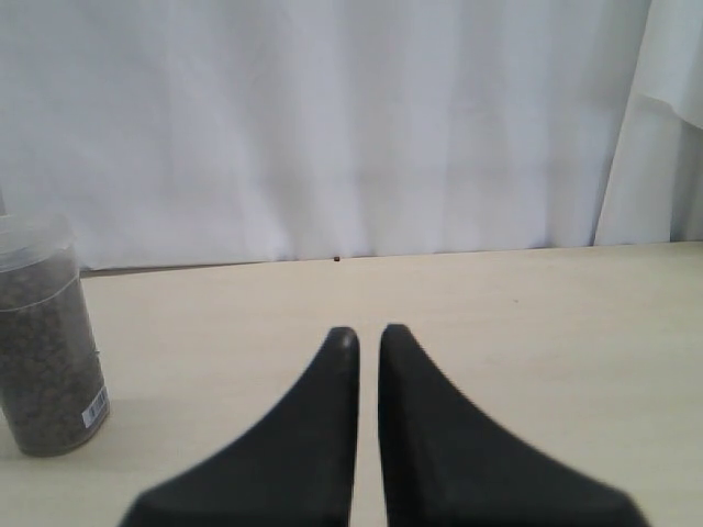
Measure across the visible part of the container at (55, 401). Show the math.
Real span ≈ 17.9 cm
Edges: (54, 216), (54, 455)
Span in pixels = 455 - 216 = 239 px
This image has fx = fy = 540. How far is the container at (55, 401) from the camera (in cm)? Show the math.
Depth = focal length × real span / span in pixels = 540 × 17.9 / 239 = 40.4 cm
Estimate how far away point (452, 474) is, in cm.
6.1
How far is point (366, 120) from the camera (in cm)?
64.9
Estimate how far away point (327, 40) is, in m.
0.609
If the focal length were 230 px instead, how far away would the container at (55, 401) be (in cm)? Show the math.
Depth = focal length × real span / span in pixels = 230 × 17.9 / 239 = 17.2 cm
